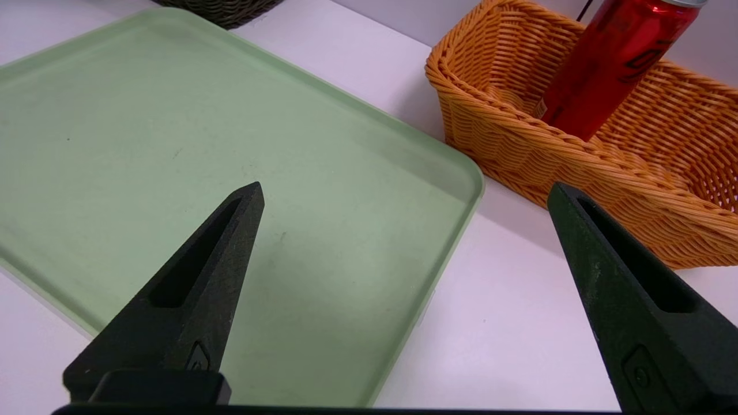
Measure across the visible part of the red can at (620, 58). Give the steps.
True span ≈ 5.3 cm
Edge pixels: (586, 28), (642, 77)
Apparent span = √((642 − 586)² + (77 − 28)²) = 74 px
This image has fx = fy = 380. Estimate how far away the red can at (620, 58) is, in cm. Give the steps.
Depth = focal length × true span ÷ apparent span = 380 × 5.3 ÷ 74 = 27.2 cm
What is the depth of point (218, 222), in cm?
9.6
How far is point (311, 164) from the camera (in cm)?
30.7
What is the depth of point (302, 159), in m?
0.309
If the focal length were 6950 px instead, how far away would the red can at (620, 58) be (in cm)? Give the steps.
Depth = focal length × true span ÷ apparent span = 6950 × 5.3 ÷ 74 = 497.8 cm
